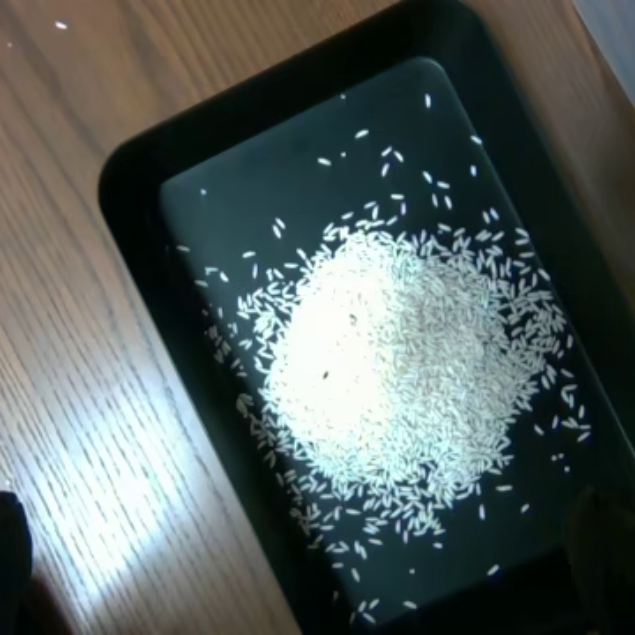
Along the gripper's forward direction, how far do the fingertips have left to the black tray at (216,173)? Approximately 219 mm
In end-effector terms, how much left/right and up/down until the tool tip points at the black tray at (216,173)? 39 mm to the left; 11 mm up
